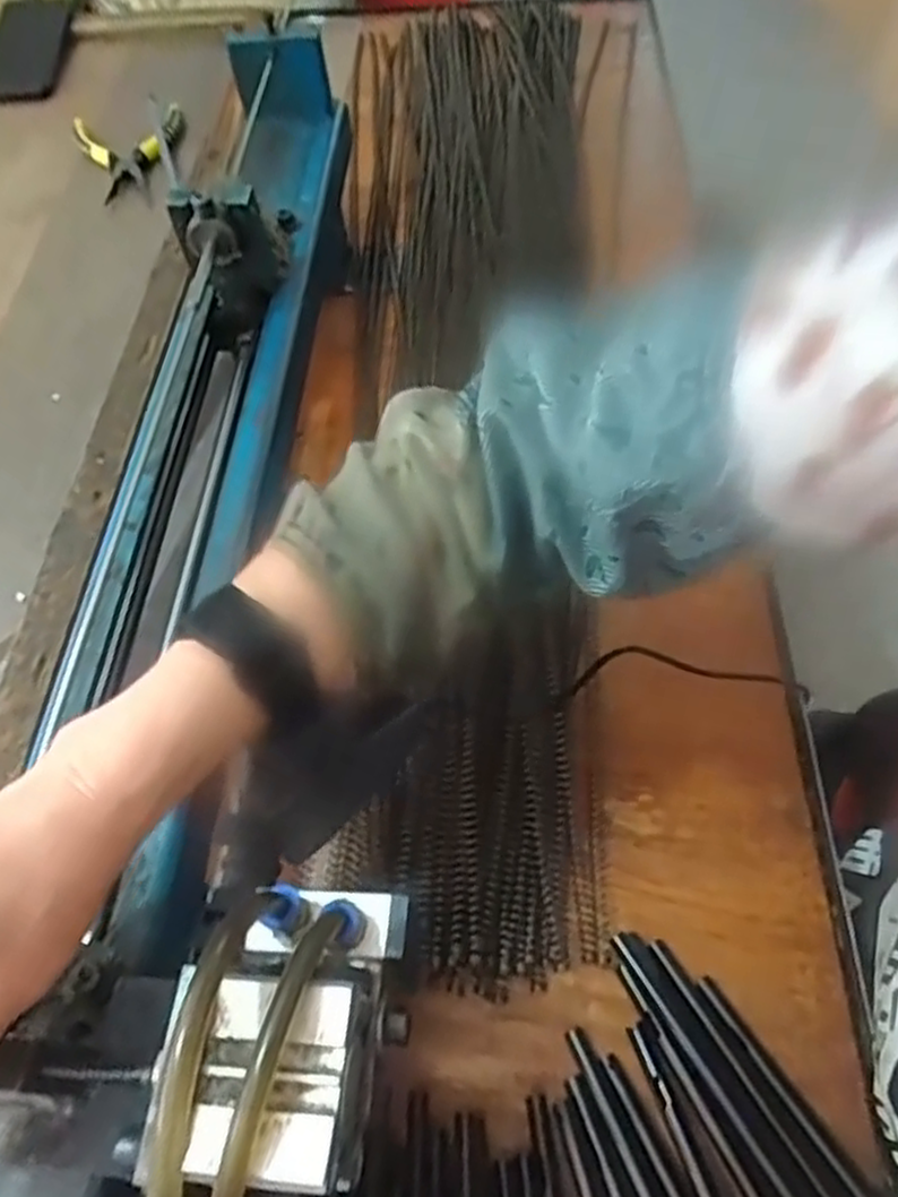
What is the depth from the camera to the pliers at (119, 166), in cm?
80.8
